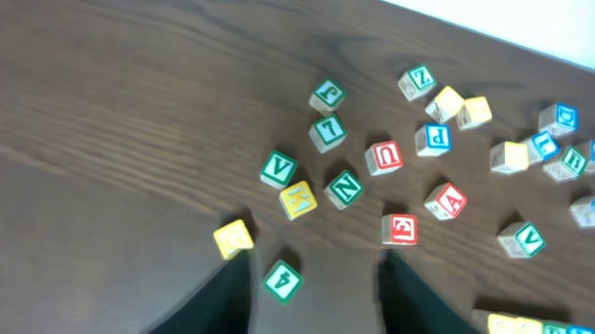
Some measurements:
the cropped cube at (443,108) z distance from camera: 40.6 cm.
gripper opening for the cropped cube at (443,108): 4.0 cm.
